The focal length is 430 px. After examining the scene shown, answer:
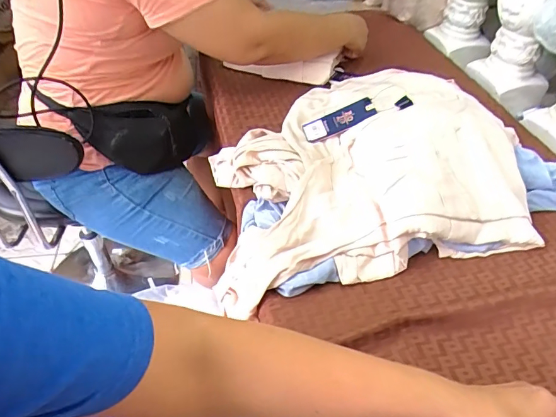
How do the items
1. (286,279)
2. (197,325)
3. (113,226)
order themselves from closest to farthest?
(197,325) → (286,279) → (113,226)

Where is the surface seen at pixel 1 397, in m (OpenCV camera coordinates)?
(-0.142, 0.097, 0.224)

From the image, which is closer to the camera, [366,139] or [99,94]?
[366,139]

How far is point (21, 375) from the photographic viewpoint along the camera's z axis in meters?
0.229

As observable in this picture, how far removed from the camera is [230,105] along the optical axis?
771 mm

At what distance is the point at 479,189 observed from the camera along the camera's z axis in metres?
0.570

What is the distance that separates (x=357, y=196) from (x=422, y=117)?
17.1 cm

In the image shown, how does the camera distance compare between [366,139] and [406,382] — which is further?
[366,139]

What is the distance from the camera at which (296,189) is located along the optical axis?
595 millimetres

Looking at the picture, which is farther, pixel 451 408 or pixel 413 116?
pixel 413 116

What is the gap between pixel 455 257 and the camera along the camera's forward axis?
572 millimetres

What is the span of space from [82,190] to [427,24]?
2.993 feet

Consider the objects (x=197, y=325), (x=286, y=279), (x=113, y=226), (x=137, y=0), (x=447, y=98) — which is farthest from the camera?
(x=113, y=226)

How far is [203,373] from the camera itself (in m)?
0.315

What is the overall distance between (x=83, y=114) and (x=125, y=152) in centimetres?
9.6

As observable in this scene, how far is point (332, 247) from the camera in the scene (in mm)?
547

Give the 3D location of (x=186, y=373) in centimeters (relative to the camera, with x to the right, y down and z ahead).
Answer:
(-6.5, 11.8, 31.1)

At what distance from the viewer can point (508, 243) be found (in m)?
0.573

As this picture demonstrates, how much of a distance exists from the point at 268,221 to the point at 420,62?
2.321 feet

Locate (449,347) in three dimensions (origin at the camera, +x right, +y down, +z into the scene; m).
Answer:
(0.194, 0.157, 0.484)

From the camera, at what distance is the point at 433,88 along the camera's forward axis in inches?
29.35

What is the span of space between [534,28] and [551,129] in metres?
0.202

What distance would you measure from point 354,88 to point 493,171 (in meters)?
0.314
